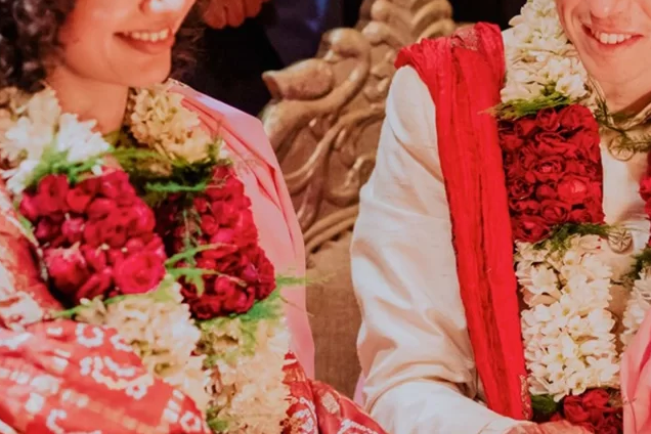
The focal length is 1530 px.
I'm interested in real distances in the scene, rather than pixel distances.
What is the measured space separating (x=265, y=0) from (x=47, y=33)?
32.7 inches

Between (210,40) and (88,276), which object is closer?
(88,276)

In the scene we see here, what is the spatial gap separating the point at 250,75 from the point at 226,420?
0.93 m

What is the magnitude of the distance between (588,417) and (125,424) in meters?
0.83

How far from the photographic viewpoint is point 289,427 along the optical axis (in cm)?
215

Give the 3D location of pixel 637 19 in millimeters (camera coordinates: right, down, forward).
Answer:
(482, -305, 2380)

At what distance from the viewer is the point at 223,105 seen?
239 cm

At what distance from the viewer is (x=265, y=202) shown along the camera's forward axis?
2331 millimetres

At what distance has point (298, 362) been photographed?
226 centimetres

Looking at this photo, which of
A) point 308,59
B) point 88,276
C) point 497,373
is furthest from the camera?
point 308,59

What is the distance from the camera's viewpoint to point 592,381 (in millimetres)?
2369

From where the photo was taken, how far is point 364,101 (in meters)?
2.84

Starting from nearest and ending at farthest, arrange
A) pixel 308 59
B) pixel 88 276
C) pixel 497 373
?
1. pixel 88 276
2. pixel 497 373
3. pixel 308 59

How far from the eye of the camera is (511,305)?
2372 mm

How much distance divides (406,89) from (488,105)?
0.45ft

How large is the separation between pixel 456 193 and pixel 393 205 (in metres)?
0.11

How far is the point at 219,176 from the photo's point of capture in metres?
2.12

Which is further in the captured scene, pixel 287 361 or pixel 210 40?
pixel 210 40

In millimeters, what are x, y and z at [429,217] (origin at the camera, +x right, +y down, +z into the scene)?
(166, 1, 2447)

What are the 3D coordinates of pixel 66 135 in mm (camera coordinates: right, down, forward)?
(-335, -105, 1963)

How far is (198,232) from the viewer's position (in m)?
2.05

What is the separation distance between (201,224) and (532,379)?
0.64 m

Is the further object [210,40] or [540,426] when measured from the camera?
[210,40]
